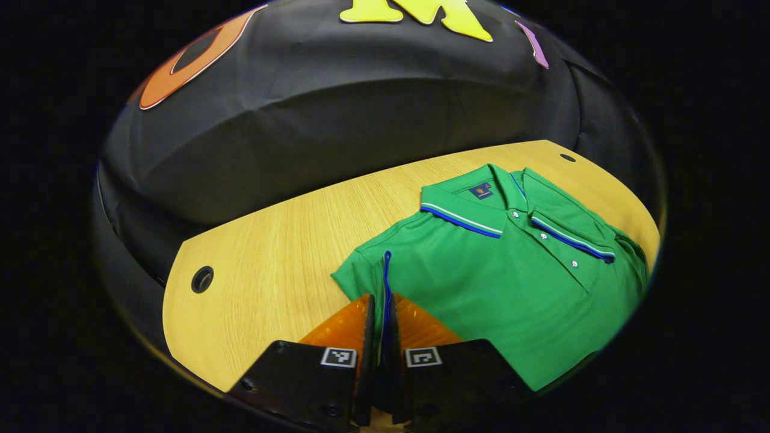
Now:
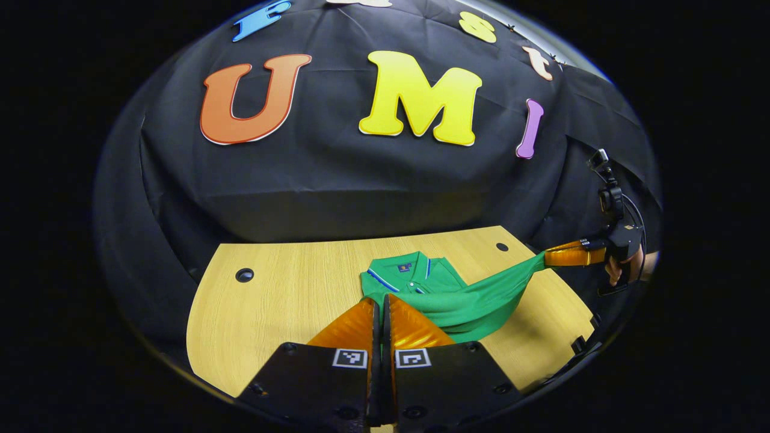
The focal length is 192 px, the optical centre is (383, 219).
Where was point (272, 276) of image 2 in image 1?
[240, 270]
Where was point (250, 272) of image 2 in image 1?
[210, 272]
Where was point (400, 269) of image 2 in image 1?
[476, 194]
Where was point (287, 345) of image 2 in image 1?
on the gripper
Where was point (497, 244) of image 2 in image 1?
[561, 155]
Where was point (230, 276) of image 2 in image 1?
[186, 289]
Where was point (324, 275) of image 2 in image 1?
[337, 242]
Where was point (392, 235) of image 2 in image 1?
[433, 158]
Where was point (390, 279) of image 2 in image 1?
[477, 218]
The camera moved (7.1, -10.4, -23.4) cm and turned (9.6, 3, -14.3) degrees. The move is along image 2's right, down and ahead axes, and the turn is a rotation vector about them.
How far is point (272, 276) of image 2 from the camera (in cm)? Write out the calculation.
Same point in image 1: (240, 270)
Lens distortion: too large to triangulate
Depth: about 39.1 cm
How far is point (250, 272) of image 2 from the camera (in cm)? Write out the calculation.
Same point in image 1: (210, 272)
Lens distortion: too large to triangulate
Depth: about 38.3 cm
